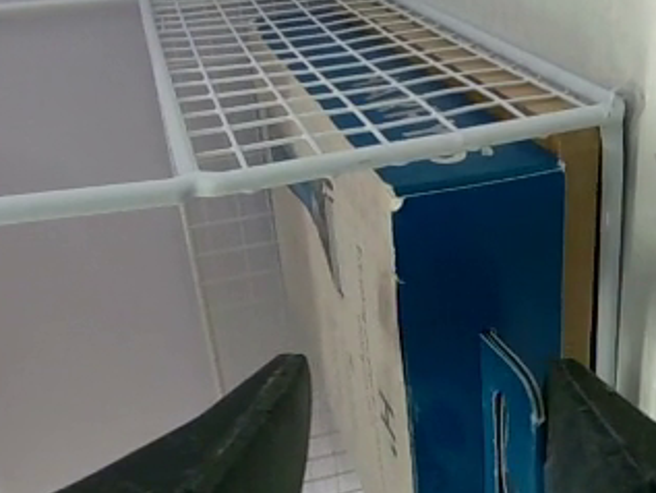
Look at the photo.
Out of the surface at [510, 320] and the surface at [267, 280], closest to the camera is the surface at [510, 320].
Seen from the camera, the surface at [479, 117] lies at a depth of 15.3 cm.
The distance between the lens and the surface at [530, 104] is 15.4 cm.
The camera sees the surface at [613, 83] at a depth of 14.8 cm.
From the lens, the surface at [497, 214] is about 14.6 cm away.
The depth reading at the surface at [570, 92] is 15.6 cm.
